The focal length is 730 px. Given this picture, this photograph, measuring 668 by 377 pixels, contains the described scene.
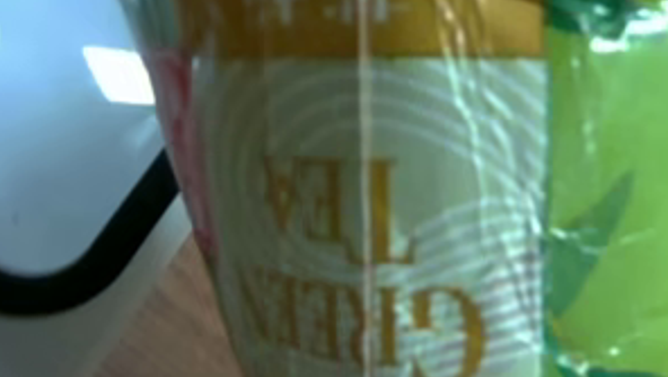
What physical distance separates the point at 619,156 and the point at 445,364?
0.89 inches

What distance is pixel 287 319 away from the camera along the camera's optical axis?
65mm

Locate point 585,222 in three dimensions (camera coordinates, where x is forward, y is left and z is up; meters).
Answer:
(0.059, -0.021, -0.003)

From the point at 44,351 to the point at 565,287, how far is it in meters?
0.093

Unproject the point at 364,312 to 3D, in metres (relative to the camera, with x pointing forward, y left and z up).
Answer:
(0.061, -0.003, -0.010)

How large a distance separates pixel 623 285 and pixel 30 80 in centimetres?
9.8

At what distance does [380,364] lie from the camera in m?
0.061

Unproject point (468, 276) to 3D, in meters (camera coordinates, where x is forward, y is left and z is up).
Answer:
(0.059, -0.011, -0.007)

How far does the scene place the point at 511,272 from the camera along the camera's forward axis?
2.33 inches

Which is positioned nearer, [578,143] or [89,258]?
[578,143]

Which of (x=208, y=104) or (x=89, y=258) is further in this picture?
(x=89, y=258)

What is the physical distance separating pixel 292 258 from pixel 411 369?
14 millimetres

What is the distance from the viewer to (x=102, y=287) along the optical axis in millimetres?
128

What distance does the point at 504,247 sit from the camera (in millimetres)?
59

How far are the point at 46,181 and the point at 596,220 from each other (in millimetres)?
92

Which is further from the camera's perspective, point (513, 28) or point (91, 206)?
point (91, 206)

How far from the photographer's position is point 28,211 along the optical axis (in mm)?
122

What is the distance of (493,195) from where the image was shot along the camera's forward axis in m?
0.058

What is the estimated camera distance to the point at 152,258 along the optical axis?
5.29 inches

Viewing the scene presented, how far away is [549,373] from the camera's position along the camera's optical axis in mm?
60
